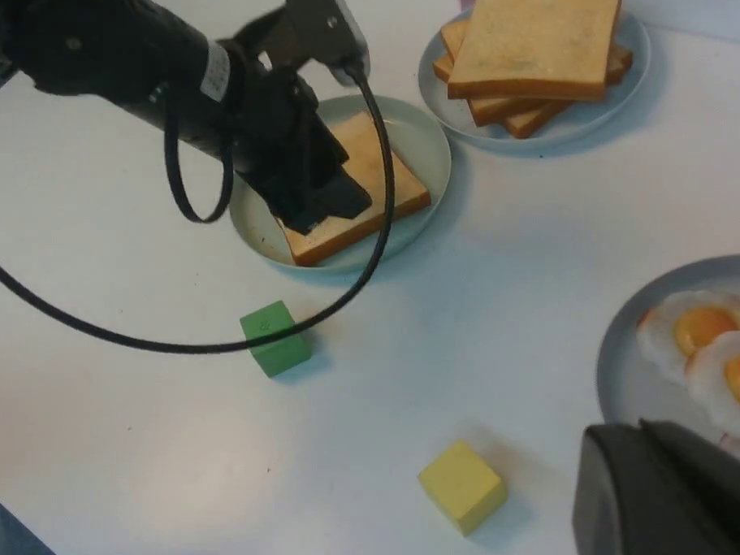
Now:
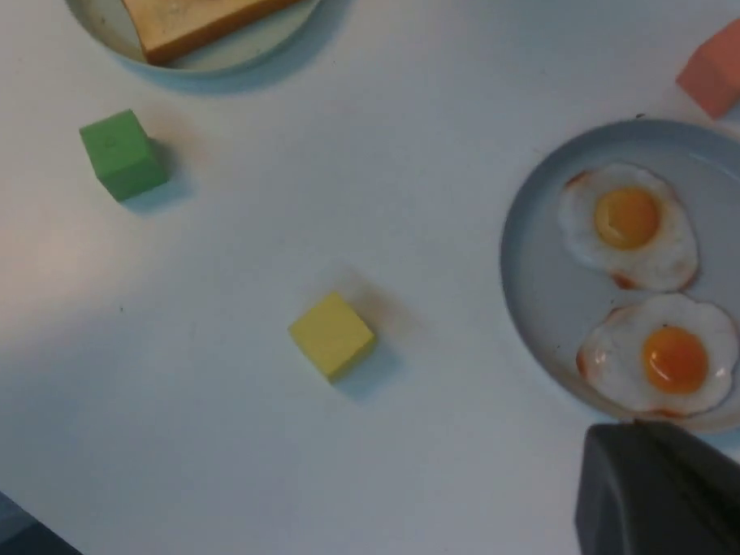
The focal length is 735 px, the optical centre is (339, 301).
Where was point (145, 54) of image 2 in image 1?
[295, 259]
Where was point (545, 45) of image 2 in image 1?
[648, 217]
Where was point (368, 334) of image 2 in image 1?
[495, 479]
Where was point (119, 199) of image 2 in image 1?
[270, 375]
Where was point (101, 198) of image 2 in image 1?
[255, 376]
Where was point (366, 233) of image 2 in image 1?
[491, 391]
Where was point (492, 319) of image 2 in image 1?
hidden
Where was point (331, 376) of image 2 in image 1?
[462, 525]
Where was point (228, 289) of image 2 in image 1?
[364, 448]
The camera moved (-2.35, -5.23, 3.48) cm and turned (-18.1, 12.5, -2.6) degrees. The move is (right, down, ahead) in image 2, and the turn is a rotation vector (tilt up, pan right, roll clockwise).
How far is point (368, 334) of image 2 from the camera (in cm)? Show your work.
Same point in image 1: (495, 479)
Lens distortion: small
Without the rotation = (495, 479) rotated by (18.1, -12.5, 2.6) degrees = (327, 244)
Parallax in y = 244 - 334 = -90 px
Pixels from centre = 244 - 301 = -57 px
Depth = (focal length × move down - pixels from centre × move ahead) / parallax = (735 × (-5.23) - (-57) × 3.48) / (-90) = (-3844.05 - (-198.36)) / (-90) = -3645.69 / (-90) = 40.5 cm
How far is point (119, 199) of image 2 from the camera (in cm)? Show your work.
Same point in image 1: (270, 375)
Lens distortion: small
Without the rotation = (270, 375) rotated by (18.1, -12.5, 2.6) degrees = (100, 130)
Parallax in y = 130 - 199 = -69 px
Pixels from centre = 130 - 301 = -171 px
Depth = (focal length × move down - pixels from centre × move ahead) / parallax = (735 × (-5.23) - (-171) × 3.48) / (-69) = (-3844.05 - (-595.08)) / (-69) = -3248.97 / (-69) = 47.1 cm
